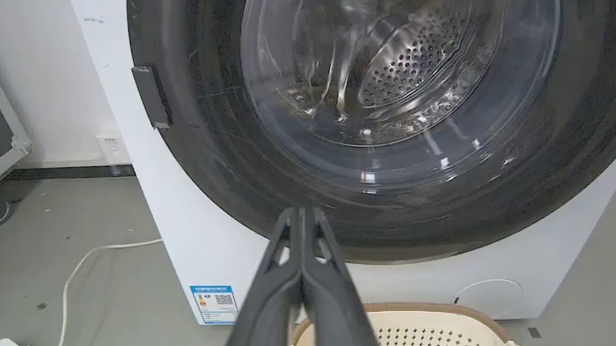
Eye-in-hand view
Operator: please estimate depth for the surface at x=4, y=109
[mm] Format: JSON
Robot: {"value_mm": 928}
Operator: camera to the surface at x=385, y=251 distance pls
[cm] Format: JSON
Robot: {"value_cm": 43.2}
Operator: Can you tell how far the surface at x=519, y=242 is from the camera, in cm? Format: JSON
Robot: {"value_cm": 48.3}
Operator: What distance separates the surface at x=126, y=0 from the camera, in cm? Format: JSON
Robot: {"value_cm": 30.3}
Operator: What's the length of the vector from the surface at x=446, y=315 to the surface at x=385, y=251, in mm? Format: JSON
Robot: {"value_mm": 154}
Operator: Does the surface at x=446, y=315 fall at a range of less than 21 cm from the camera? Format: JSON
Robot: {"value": false}
